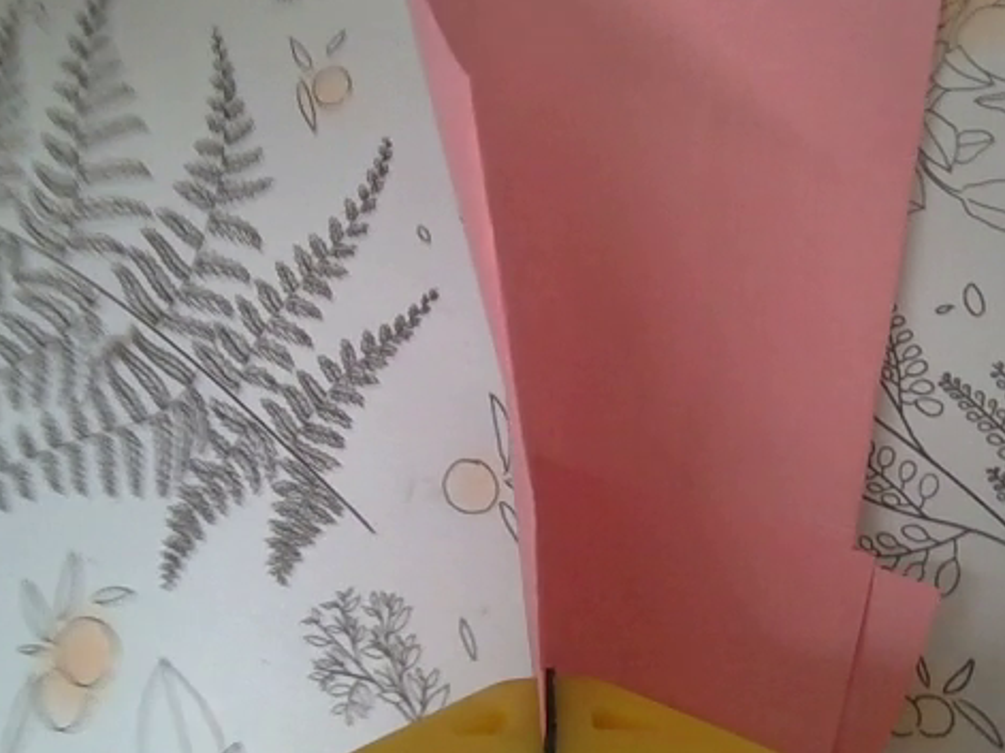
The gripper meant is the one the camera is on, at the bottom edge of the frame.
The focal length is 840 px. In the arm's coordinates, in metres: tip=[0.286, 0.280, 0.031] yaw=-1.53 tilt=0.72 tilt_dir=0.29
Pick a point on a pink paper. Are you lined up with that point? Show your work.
Pink paper: at (686, 135)
Spot straight below the gripper: (577, 702)
Offset right in the image ≈ 0.020 m
Offset up in the image ≈ 0.078 m
Image right, in the arm's axes = (cos(yaw), sin(yaw)) = (cos(-1.53), sin(-1.53)) = (0.041, -0.999)
Image up, in the arm's axes = (-sin(yaw), cos(yaw)) = (0.999, 0.041)
Move = offset right * image right + offset up * image up = 0.020 * (0.041, -0.999) + 0.078 * (0.999, 0.041) = (0.079, -0.017) m
New position = tip + move = (0.286, 0.280) + (0.079, -0.017) = (0.365, 0.263) m
Distance to move = sqrt(0.079^2 + (-0.017)^2) = 0.081 m
Lined up (within 0.02 m)? 0.081 >= 0.02, so no
